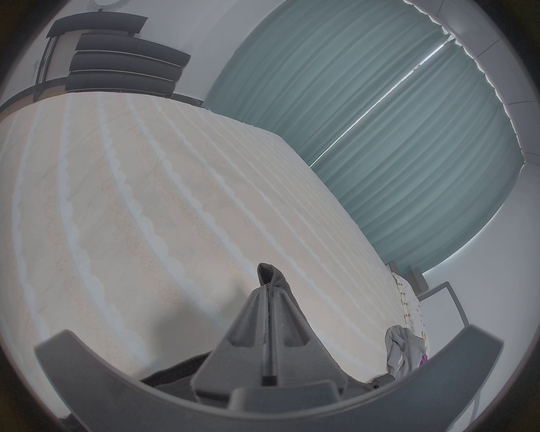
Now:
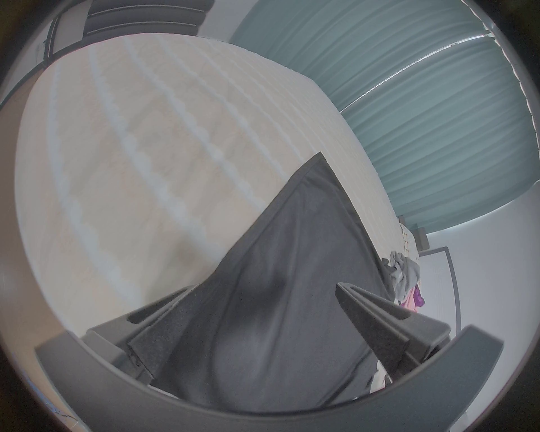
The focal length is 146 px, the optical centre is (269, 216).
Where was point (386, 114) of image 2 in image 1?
[359, 159]
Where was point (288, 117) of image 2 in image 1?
[188, 197]
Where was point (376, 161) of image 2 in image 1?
[356, 209]
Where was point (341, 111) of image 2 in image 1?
[311, 165]
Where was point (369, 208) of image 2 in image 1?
[350, 294]
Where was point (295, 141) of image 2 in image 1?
[181, 248]
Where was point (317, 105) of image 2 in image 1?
[274, 163]
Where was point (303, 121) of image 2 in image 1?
[227, 194]
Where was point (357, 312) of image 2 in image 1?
on the gripper
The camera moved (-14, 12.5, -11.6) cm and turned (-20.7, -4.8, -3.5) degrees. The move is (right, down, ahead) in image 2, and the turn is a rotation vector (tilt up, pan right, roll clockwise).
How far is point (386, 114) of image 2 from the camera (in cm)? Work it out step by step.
In image 1: (359, 159)
Lens distortion: too large to triangulate
Depth: about 91.9 cm
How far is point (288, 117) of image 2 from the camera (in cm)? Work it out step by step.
In image 1: (188, 197)
Lens distortion: too large to triangulate
Depth: about 29.5 cm
